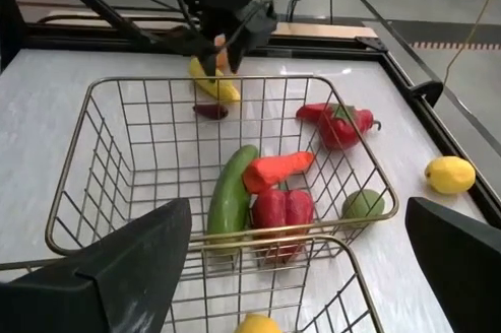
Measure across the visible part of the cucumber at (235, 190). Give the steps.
Physical span ≈ 3.9 cm
Edge pixels: (214, 187), (248, 193)
Span in the image = √((248 - 214)² + (193 - 187)²) = 35 px
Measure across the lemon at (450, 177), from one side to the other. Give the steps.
Physical span ≈ 5.0 cm
Edge pixels: (450, 156), (450, 193)
Span in the image = 193 - 156 = 37 px
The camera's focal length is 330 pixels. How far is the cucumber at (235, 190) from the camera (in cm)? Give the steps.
Distance from the camera = focal length · physical span / span in the image = 330 · 3.9 / 35 = 36.8 cm
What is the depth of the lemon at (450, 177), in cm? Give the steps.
Distance from the camera = focal length · physical span / span in the image = 330 · 5.0 / 37 = 44.6 cm
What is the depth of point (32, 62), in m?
0.582
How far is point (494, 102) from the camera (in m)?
2.389
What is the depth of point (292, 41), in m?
0.728
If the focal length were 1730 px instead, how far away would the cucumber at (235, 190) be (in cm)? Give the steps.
Distance from the camera = focal length · physical span / span in the image = 1730 · 3.9 / 35 = 192.8 cm
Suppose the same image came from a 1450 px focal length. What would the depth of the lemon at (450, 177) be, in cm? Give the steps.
Distance from the camera = focal length · physical span / span in the image = 1450 · 5.0 / 37 = 195.9 cm
